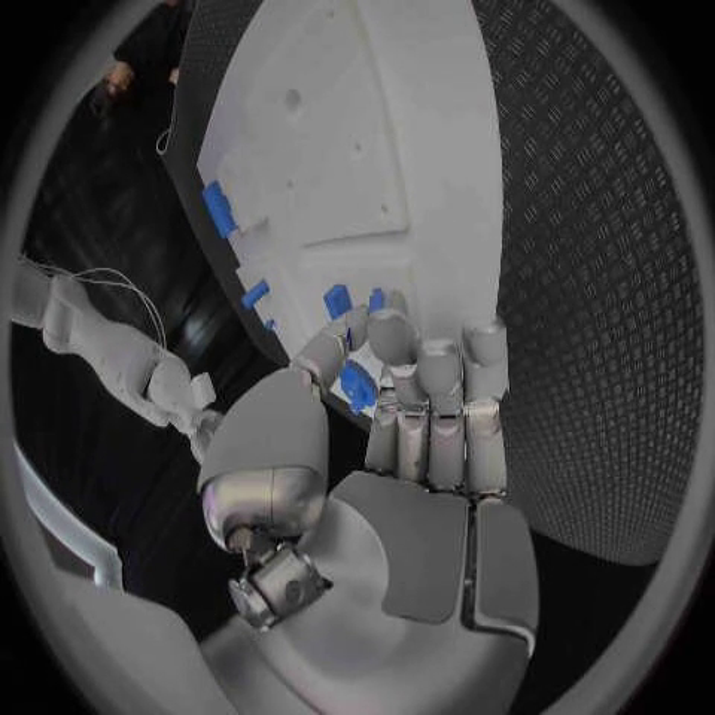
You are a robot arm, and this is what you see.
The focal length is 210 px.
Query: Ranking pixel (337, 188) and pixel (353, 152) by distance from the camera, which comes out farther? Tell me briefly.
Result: Pixel (337, 188), I'd say.
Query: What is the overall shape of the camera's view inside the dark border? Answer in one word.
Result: Oval
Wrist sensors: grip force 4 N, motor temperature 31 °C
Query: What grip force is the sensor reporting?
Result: 4 N
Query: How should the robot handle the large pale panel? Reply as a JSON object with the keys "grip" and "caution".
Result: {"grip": "hold it by the edge with steady, gentle pressure", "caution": "avoid knocking or pulling on the small parts along its edge"}
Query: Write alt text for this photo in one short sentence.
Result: A robot hand reaches over a large pale panel with small blue pieces along its edge.
